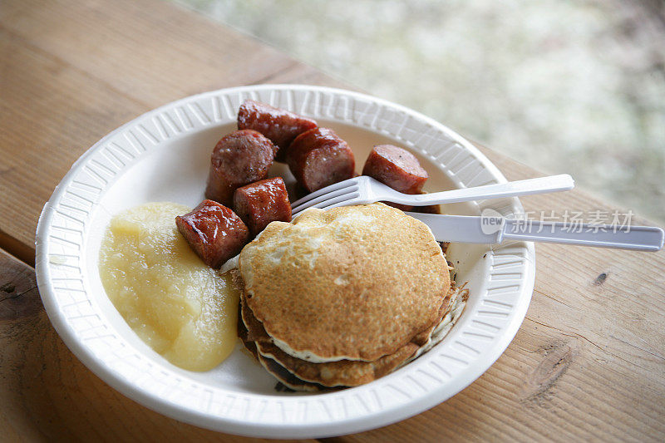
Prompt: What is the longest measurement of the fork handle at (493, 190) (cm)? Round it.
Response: 9

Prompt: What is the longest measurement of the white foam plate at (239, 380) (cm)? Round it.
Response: 22

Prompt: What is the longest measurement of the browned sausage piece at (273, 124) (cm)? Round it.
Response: 4

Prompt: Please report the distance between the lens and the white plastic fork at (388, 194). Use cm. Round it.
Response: 39

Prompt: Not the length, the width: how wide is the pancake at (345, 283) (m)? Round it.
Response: 0.09

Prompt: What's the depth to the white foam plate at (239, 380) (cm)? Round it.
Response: 34

